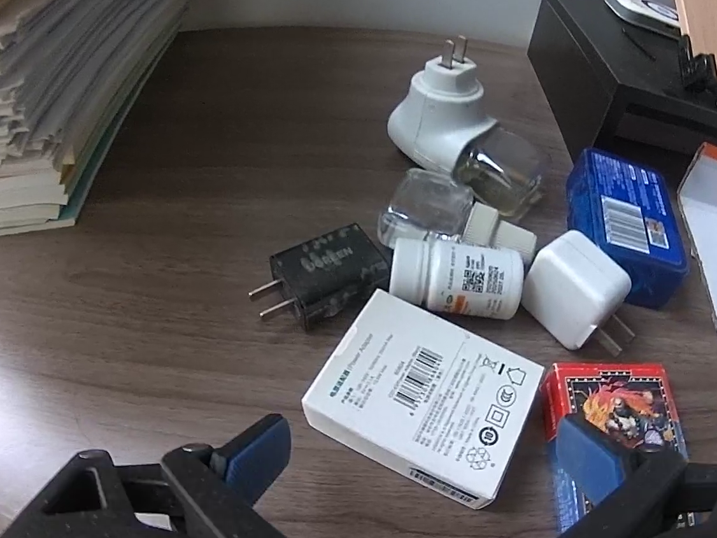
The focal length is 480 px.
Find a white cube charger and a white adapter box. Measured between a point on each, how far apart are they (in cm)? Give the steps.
White cube charger: at (577, 289), depth ≈ 19.7 cm
White adapter box: at (421, 407), depth ≈ 17.0 cm
Difference across the image ≈ 8.0 cm
Depth difference = 19.7 − 17.0 = 2.7 cm
Distance = √(difference across the image² + depth difference²) = √(8.0² + 2.7²) = 8.4 cm
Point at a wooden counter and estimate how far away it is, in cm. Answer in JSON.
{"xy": [128, 286], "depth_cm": 21.1}
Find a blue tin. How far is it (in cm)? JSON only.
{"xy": [624, 222], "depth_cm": 23.4}
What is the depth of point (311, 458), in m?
0.179
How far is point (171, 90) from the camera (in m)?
0.312
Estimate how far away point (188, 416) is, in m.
0.180
